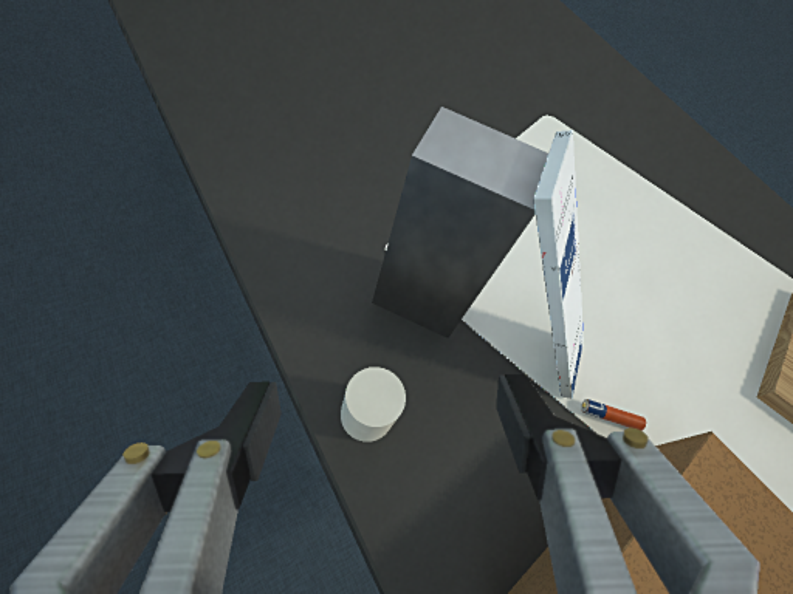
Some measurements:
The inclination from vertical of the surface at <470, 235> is 0°.
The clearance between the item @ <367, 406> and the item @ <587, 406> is 13.8 centimeters.
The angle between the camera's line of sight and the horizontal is 59°.
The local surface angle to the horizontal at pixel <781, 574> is 0°.
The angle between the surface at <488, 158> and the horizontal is 0°.
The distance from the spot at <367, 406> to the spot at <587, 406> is 16.5 centimeters.
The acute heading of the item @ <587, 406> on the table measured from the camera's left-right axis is 15°.
